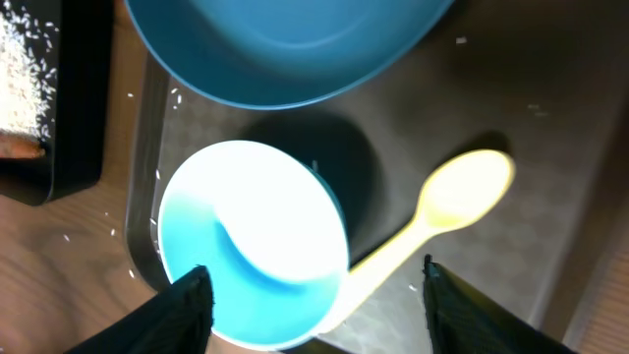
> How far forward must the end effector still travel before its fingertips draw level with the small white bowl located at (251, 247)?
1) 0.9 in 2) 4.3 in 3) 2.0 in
2
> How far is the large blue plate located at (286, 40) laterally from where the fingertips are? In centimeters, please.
Left: 1.7 cm
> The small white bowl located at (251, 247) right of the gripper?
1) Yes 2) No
2
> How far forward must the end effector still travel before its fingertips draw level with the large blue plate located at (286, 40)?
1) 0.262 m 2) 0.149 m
2
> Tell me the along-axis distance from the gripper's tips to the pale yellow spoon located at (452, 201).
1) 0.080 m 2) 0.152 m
1
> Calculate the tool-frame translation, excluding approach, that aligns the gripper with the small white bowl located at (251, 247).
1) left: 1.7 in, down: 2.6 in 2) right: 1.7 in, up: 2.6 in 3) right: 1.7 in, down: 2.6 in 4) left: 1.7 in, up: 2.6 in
1
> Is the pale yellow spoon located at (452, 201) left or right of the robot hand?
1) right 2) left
1
